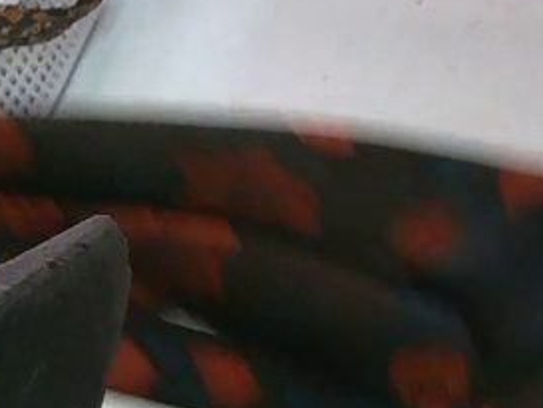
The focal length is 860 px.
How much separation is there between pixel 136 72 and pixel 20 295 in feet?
2.056

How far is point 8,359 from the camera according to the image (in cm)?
10.9

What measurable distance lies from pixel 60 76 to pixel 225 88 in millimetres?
174

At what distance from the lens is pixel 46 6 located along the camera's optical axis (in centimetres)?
70.7

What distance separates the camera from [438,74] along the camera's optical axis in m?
0.548

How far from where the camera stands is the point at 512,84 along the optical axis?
512 millimetres

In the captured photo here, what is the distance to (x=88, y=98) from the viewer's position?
74.2cm

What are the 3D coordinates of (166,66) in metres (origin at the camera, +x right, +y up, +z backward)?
(-0.084, 0.112, -0.705)

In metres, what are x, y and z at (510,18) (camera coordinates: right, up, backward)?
(0.155, 0.120, -0.536)

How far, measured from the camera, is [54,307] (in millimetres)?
123

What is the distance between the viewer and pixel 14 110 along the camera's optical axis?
0.707 m

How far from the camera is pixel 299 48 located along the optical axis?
2.071 feet

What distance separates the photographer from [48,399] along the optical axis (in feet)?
0.399

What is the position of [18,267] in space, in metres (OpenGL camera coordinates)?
(-0.034, -0.008, -0.125)
